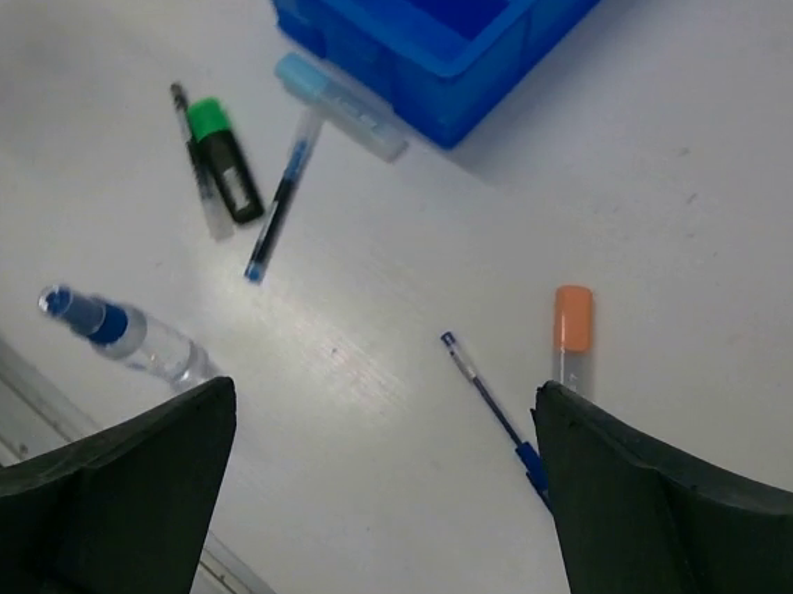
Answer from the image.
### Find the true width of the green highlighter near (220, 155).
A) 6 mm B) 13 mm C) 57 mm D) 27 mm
D

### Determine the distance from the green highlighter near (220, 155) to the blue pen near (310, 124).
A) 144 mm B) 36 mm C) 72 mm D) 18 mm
C

